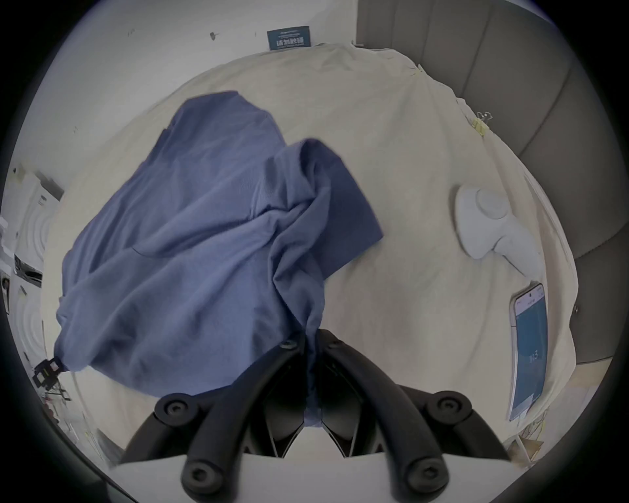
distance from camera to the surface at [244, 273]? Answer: Approximately 12.7 cm.
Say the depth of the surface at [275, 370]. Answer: Approximately 6.4 cm.
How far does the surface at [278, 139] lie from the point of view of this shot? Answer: Approximately 17.0 cm.
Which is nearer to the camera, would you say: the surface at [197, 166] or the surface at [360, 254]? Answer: The surface at [360, 254].
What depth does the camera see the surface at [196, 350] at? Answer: Approximately 12.0 cm.
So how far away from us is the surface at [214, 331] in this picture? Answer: Approximately 12.4 cm.
